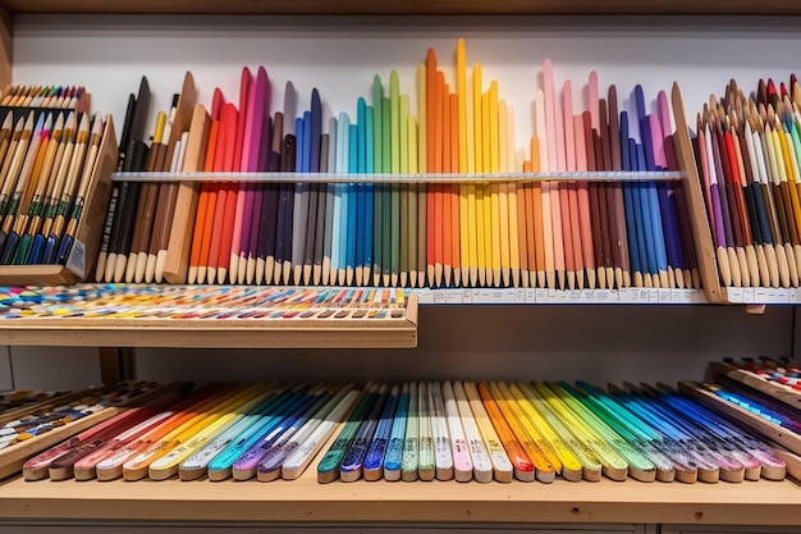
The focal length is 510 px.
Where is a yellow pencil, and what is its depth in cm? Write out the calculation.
Pixel: (463, 156)
Endpoints: (461, 39), (466, 284)
Size in pixels = √((466 − 461)² + (284 − 39)²) = 245 px
Actual size ≈ 19.5 cm
Depth = focal length × actual size / size in pixels = 510 × 19.5 / 245 = 40.6 cm
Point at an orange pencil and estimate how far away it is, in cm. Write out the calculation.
Pixel: (431, 167)
Endpoints: (429, 49), (431, 284)
Size in pixels = √((431 − 429)² + (284 − 49)²) = 235 px
Actual size ≈ 18.2 cm
Depth = focal length × actual size / size in pixels = 510 × 18.2 / 235 = 39.5 cm
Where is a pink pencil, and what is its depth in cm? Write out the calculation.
Pixel: (558, 167)
Endpoints: (548, 59), (561, 287)
Size in pixels = √((561 − 548)² + (287 − 59)²) = 228 px
Actual size ≈ 18.3 cm
Depth = focal length × actual size / size in pixels = 510 × 18.3 / 228 = 40.9 cm
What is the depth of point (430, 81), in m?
0.413
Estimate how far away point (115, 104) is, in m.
0.456
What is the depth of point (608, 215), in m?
0.384
